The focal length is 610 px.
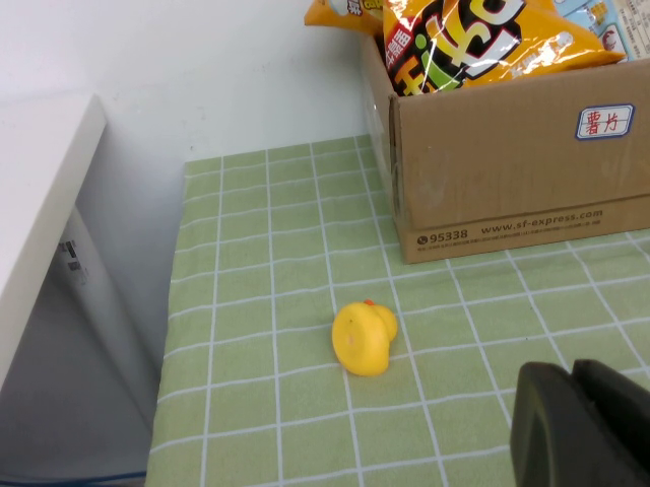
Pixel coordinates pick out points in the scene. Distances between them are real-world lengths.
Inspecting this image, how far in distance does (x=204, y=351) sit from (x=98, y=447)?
64.0cm

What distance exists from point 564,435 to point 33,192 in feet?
1.814

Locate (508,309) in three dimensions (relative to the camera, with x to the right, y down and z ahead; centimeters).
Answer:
(14.7, 4.6, 48.2)

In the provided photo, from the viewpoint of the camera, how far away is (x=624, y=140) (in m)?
0.460

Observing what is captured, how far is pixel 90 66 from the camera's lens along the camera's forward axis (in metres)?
0.654

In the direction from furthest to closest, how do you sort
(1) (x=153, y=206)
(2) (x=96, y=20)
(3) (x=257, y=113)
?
(1) (x=153, y=206)
(3) (x=257, y=113)
(2) (x=96, y=20)

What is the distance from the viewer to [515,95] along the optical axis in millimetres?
434

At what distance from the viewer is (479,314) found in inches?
19.02

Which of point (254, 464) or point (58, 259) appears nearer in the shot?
point (254, 464)

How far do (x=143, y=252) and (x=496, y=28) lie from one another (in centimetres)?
54.2

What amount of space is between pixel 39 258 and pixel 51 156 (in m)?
0.128

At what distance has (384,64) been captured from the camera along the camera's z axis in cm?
53.1

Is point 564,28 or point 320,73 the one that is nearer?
point 564,28

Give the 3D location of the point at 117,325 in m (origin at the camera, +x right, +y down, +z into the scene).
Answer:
(-0.259, 0.094, 0.784)

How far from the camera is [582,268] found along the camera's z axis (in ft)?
1.670

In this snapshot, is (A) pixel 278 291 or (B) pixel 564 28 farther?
(A) pixel 278 291

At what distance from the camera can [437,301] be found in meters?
0.499

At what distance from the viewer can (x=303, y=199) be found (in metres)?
0.646

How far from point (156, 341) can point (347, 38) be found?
1.800 feet

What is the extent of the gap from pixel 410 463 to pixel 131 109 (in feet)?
1.626

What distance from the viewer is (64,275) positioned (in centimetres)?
72.3

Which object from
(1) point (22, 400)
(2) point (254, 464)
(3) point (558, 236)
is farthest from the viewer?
(1) point (22, 400)

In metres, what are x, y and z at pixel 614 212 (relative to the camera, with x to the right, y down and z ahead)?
(0.244, -0.033, 0.514)
